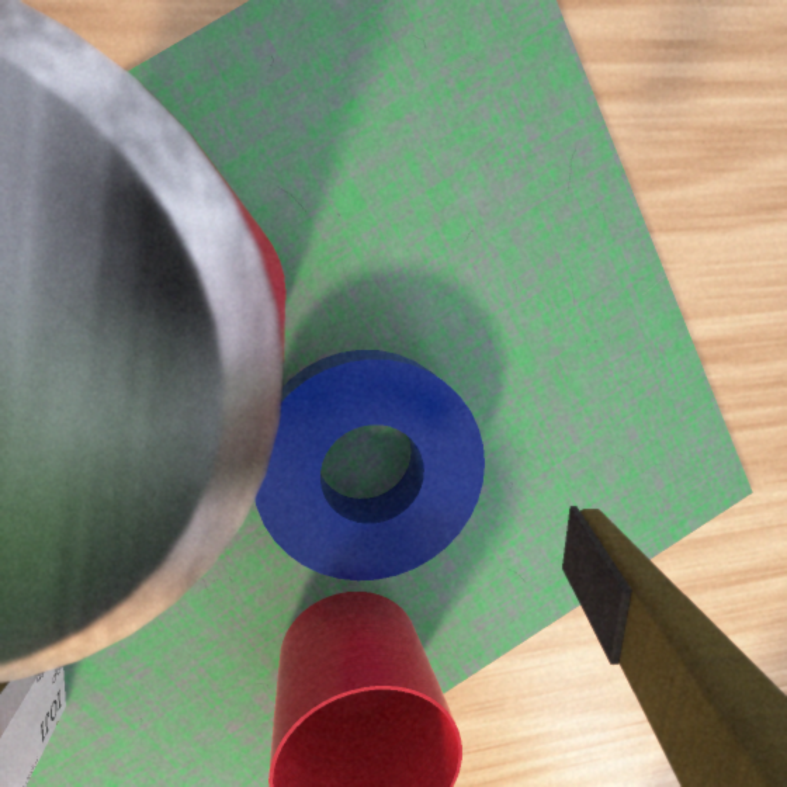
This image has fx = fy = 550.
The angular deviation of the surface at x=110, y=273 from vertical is 90°.
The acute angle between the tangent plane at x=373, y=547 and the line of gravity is 90°.
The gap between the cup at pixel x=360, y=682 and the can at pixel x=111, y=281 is 8.5 centimeters.
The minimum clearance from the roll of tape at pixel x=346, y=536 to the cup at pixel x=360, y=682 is 1.5 centimeters.
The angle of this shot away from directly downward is 17°.
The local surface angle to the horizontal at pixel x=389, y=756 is 87°.
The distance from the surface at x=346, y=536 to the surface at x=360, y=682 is 4.0 centimeters.
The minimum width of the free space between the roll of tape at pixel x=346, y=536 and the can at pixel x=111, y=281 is 1.2 centimeters.
